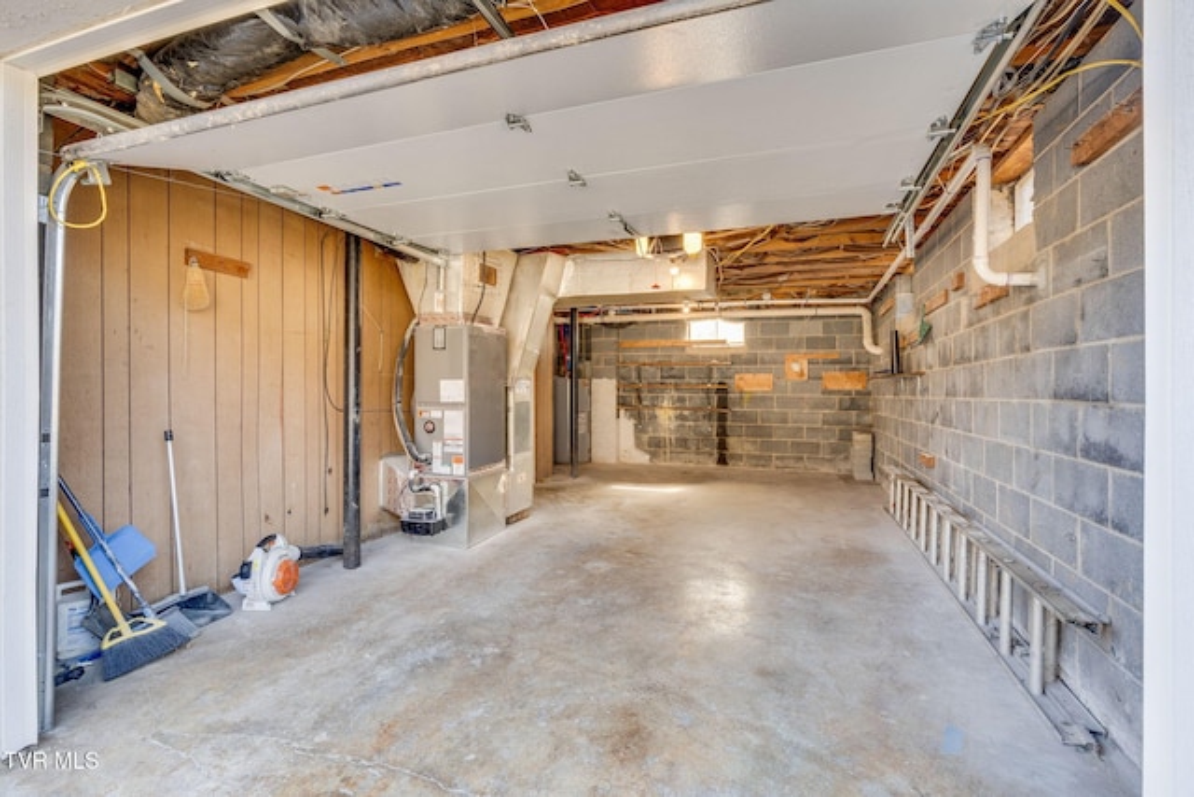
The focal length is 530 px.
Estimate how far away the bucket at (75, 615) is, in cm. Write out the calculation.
Edges: (77, 580), (77, 662)
Actual span ≈ 33.4 cm
Span in the image = 662 − 580 = 82 px
Distance = focal length × actual span ÷ span in the image = 530 × 33.4 ÷ 82 = 215.9 cm
